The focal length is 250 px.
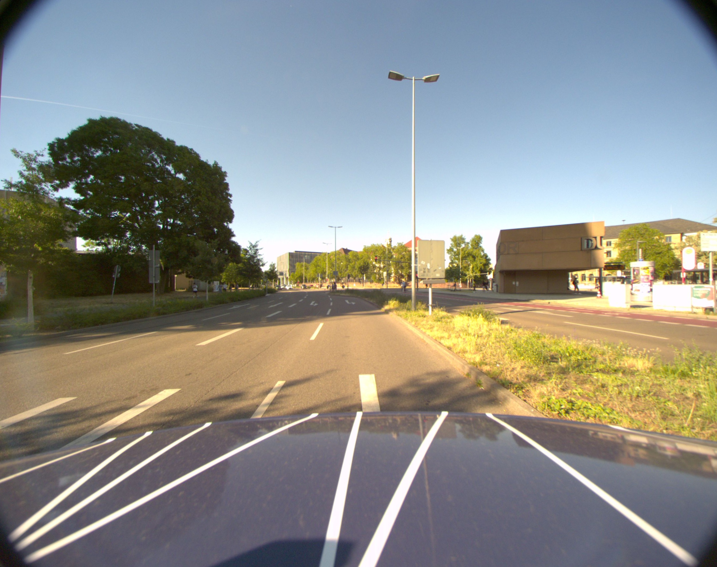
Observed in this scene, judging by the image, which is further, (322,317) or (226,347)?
(322,317)

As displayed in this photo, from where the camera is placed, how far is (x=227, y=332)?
953 centimetres

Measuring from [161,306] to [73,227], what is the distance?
245 inches

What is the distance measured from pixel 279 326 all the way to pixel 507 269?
1093 inches

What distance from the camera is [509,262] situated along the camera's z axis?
28.9 meters

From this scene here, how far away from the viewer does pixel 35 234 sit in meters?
8.15

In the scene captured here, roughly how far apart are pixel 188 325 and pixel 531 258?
105 feet

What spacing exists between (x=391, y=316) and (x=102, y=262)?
3897 cm

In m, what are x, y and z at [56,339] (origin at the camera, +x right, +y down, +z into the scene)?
(-10.47, 1.82, 8.70)

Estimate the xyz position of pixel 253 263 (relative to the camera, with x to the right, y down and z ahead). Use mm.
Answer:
(-13385, -2876, 31765)

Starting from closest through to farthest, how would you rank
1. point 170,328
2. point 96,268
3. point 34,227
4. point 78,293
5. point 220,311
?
point 34,227
point 170,328
point 220,311
point 78,293
point 96,268

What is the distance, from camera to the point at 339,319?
460 inches

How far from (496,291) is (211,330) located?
3657cm

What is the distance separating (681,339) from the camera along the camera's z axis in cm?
700

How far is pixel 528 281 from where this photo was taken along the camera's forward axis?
31.1 m

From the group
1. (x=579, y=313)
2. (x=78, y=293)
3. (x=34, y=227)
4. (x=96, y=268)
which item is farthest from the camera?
(x=96, y=268)

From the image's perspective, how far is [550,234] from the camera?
89.2 ft

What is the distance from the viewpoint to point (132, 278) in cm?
3420

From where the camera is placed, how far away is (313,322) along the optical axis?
1105 cm

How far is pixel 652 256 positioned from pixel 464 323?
109 meters

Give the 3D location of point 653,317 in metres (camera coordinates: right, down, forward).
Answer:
(12.72, 1.34, 10.90)

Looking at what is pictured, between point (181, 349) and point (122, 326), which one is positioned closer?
point (181, 349)

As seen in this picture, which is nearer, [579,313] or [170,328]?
[170,328]
